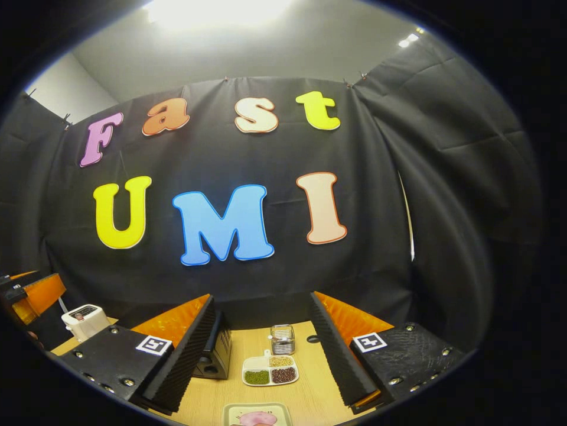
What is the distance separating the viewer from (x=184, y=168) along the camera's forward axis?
0.610 m

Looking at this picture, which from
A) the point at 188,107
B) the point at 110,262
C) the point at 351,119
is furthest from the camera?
the point at 351,119

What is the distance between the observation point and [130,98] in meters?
0.578

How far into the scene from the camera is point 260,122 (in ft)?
2.352

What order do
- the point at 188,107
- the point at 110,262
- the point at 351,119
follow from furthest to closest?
1. the point at 351,119
2. the point at 188,107
3. the point at 110,262

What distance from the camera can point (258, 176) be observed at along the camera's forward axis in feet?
2.224

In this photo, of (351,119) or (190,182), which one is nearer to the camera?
(190,182)

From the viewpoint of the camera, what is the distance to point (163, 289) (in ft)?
1.772

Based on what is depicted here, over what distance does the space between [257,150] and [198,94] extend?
0.469 meters

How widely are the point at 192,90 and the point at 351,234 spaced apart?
1049 millimetres

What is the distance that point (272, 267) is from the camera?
65.2cm

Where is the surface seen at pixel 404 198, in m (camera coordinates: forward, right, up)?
(0.728, 0.550, 0.076)

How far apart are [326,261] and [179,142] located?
782 millimetres

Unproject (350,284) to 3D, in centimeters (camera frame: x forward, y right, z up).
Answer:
(71.8, 29.4, -33.9)

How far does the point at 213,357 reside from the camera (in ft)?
0.975

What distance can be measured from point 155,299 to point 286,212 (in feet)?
2.065

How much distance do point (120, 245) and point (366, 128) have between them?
1223mm

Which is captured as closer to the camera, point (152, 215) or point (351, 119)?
point (152, 215)

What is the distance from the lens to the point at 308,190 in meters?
0.714

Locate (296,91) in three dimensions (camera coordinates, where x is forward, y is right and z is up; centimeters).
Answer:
(79.9, 9.6, 71.8)

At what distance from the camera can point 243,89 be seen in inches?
28.96

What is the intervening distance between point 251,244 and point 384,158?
2.381ft

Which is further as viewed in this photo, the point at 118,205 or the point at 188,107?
the point at 188,107
